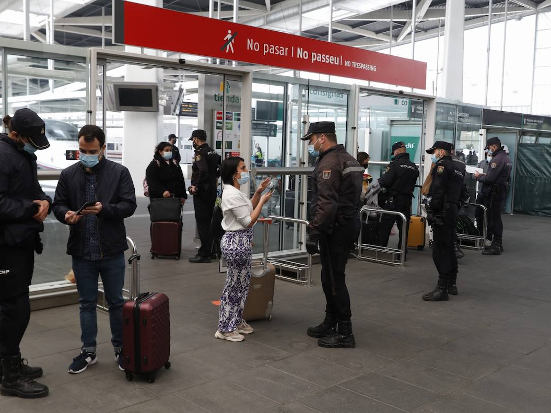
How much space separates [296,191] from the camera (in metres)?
8.32

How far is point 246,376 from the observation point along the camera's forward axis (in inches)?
159

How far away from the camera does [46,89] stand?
5.82 m

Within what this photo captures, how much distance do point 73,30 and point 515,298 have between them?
82.1ft

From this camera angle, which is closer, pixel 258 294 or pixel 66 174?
pixel 66 174

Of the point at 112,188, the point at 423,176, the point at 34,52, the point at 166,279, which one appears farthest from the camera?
the point at 423,176

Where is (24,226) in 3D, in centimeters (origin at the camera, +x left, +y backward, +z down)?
(152, -355, 12)

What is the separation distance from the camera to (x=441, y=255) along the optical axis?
630cm

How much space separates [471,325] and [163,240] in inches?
177

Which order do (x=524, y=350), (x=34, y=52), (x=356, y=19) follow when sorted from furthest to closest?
(x=356, y=19)
(x=34, y=52)
(x=524, y=350)

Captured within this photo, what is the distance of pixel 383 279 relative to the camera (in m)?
7.27

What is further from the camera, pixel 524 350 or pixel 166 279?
pixel 166 279

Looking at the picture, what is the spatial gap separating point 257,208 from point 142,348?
55.9 inches

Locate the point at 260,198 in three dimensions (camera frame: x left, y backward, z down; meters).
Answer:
(0.12, -4.75, -0.07)

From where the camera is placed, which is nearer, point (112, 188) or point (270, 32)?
point (112, 188)

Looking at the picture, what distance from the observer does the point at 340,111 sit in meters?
8.59

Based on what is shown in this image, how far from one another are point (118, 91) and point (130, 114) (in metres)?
0.88

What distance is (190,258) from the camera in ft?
27.1

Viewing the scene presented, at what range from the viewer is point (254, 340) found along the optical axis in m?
4.84

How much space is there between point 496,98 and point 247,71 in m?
24.3

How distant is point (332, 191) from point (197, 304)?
6.95ft

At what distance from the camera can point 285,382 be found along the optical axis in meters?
3.94

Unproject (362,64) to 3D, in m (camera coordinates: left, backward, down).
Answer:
(-1.26, -8.20, -2.06)
